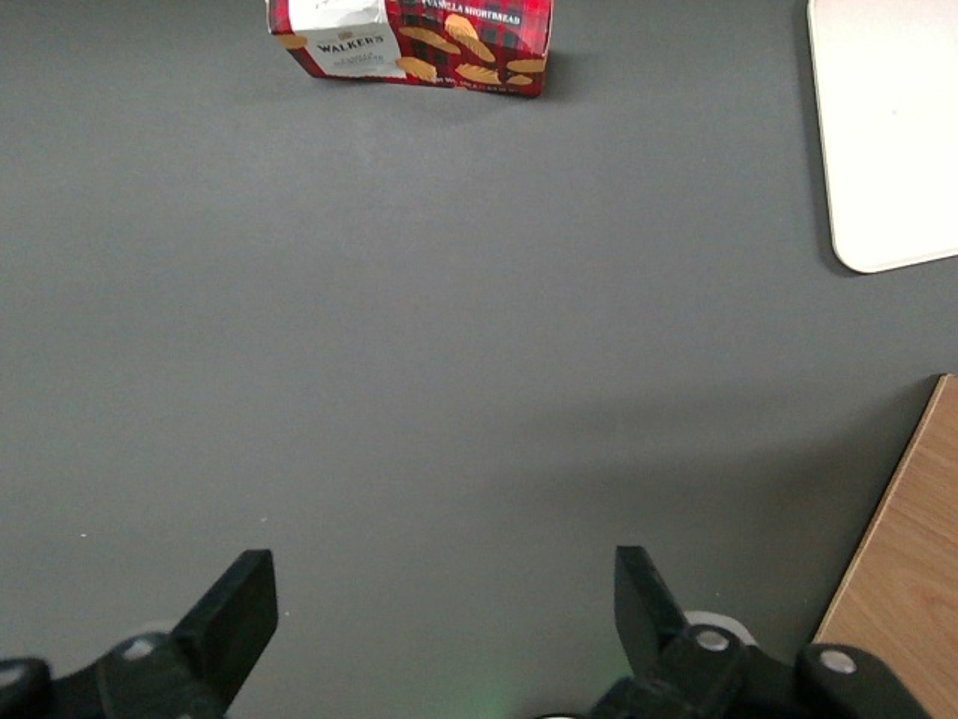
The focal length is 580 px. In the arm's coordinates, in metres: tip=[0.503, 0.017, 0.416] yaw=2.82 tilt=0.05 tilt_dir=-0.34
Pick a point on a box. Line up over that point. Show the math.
Box: pixel (487, 45)
Where the gripper would land: (489, 351)
Offset right in the image: about 0.004 m
Offset up in the image: about 0.247 m
Image right, in the arm's axes = (cos(yaw), sin(yaw)) = (cos(2.82), sin(2.82)) = (-0.949, 0.316)
Image up, in the arm's axes = (-sin(yaw), cos(yaw)) = (-0.316, -0.949)
Move = offset right * image right + offset up * image up = 0.004 * (-0.949, 0.316) + 0.247 * (-0.316, -0.949) = (-0.082, -0.233) m
New position = tip + move = (0.503, 0.017) + (-0.082, -0.233) = (0.421, -0.216) m
Distance to move = sqrt((-0.082)^2 + (-0.233)^2) = 0.247 m
Already lined up (within 0.02 m)? 0.247 >= 0.02, so no
